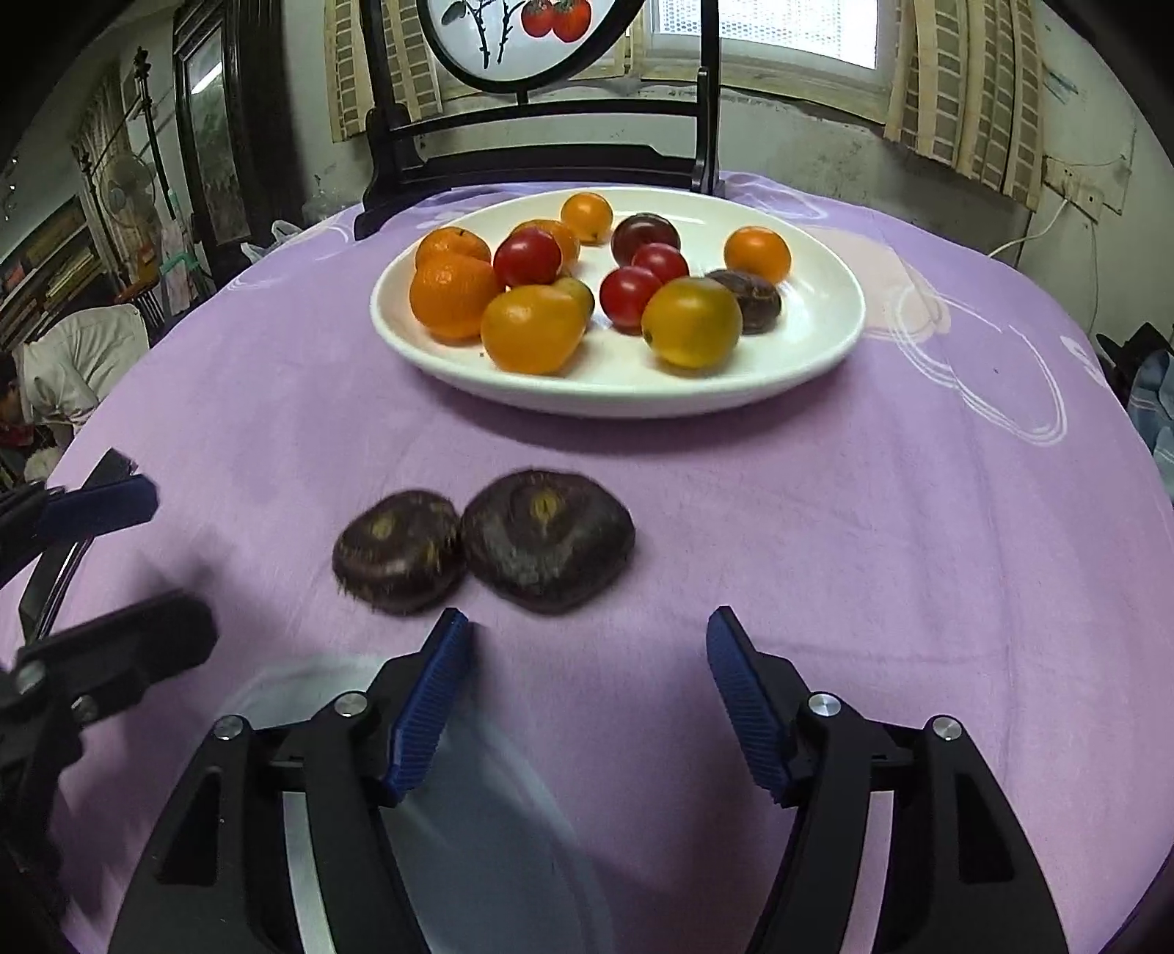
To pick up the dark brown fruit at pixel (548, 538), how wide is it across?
Around 4.4 centimetres.

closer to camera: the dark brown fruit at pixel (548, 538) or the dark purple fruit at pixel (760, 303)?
The dark brown fruit.

